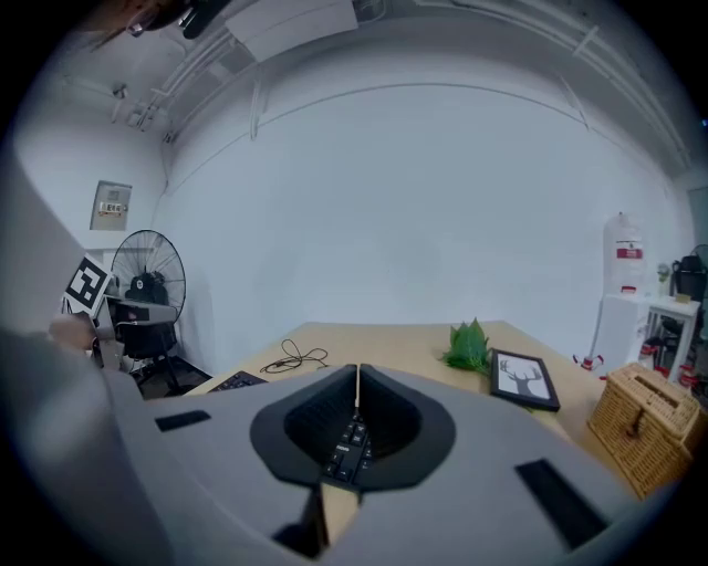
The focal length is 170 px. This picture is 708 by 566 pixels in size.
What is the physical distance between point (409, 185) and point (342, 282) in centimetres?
55.0

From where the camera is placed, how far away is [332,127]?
28.69 inches

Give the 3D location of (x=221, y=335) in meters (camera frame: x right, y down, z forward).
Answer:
(-1.025, 0.408, 1.048)

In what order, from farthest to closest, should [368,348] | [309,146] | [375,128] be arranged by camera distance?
[309,146] → [375,128] → [368,348]

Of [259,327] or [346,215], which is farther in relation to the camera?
[259,327]

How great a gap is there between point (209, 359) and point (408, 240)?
6.005 ft

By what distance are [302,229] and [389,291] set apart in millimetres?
534

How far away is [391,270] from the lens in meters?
0.731

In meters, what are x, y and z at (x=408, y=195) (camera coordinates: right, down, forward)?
(0.238, -0.393, 0.683)

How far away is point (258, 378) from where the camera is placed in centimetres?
33.2

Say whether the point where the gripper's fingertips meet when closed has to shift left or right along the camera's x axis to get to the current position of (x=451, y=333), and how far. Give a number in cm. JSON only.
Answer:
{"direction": "right", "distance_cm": 26.1}

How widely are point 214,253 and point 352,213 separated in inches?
41.61

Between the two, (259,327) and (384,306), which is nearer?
(384,306)

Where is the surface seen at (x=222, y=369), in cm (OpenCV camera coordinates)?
(-111.9, 73.8, 109.4)

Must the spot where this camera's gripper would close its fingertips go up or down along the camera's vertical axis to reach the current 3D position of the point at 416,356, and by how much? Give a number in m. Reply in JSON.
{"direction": "down", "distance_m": 0.167}

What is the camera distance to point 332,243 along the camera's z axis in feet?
2.573

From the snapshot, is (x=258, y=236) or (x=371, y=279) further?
(x=258, y=236)

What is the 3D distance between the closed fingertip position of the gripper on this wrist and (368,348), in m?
0.462

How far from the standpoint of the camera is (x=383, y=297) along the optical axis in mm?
748

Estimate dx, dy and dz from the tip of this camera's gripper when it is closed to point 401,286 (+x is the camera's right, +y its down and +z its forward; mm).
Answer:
(208, -33, 620)

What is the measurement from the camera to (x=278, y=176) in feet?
2.717

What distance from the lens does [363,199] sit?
73.2 cm

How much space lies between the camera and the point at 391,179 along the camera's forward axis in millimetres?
693

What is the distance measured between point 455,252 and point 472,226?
0.149 meters

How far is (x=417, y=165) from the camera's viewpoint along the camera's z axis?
2.159ft

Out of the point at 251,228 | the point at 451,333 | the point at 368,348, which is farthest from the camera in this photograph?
the point at 251,228

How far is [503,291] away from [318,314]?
90.1 centimetres
